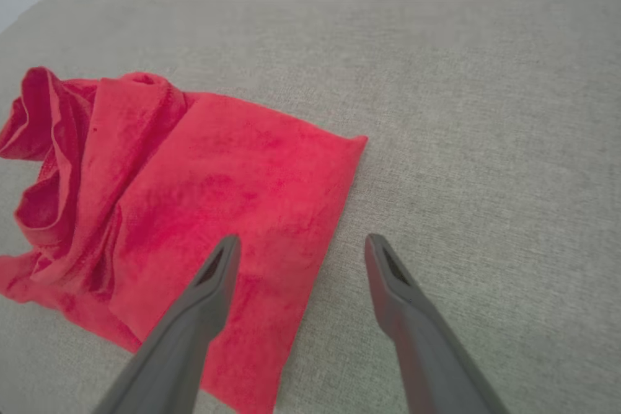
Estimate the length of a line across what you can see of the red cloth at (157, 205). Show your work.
Real size ≈ 16.0 cm
Edges: (111, 340), (197, 93)
Apparent size = √((197 − 111)² + (340 − 93)²) = 262 px
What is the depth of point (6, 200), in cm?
27.1
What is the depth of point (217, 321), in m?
0.083
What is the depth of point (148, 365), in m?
0.061
